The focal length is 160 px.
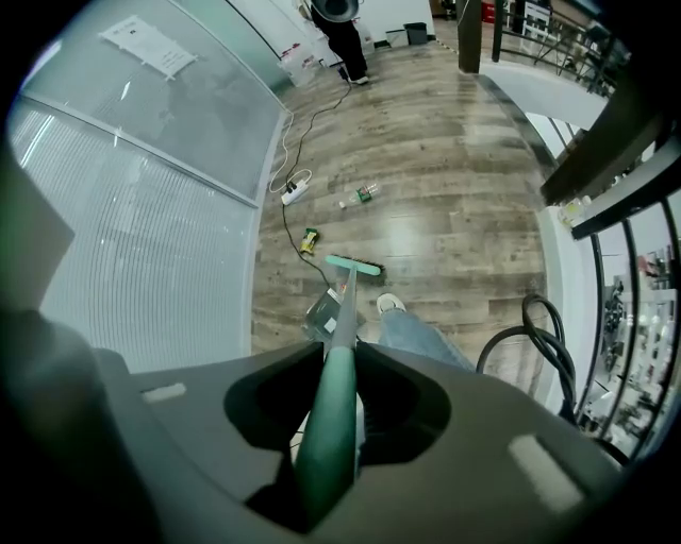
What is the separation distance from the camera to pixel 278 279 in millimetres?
1083

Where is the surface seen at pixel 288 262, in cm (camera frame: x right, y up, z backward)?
(-34.7, 2.5, -106.4)

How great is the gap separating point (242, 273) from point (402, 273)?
3.702 feet

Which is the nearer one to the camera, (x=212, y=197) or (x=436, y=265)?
(x=436, y=265)

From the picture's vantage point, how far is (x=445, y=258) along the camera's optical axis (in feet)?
2.283

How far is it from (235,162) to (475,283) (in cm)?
176.7

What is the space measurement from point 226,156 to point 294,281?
109.4 cm

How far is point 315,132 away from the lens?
119.3 centimetres

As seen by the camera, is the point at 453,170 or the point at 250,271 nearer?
the point at 453,170

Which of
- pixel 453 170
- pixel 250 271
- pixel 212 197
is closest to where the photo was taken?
pixel 453 170

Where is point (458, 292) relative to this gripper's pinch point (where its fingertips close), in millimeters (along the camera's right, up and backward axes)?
(553, -68, -546)

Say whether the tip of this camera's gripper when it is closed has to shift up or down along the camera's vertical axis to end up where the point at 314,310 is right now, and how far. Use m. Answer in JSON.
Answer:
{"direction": "down", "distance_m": 0.208}

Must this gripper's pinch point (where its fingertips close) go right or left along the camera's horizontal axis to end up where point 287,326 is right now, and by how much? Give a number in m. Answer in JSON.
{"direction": "left", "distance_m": 0.336}

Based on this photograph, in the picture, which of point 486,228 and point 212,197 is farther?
point 212,197

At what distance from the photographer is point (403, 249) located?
0.783m

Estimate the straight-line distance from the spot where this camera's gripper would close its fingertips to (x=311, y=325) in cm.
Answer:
88.7

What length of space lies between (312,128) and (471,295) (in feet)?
5.819

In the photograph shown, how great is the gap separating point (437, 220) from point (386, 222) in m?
0.265

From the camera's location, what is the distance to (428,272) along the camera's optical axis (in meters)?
0.720

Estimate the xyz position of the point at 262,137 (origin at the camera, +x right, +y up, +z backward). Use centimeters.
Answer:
(-75.5, 125.3, -123.2)

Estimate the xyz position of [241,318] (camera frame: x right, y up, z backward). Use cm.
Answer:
(-76.4, -39.8, -110.5)

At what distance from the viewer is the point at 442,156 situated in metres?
0.751

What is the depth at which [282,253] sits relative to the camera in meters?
1.101

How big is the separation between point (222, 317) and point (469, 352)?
4.846ft

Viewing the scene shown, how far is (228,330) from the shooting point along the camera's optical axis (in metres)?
0.993

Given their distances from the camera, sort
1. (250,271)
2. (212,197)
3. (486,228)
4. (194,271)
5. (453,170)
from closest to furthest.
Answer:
(486,228)
(453,170)
(194,271)
(212,197)
(250,271)

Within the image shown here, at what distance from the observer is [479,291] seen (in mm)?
611
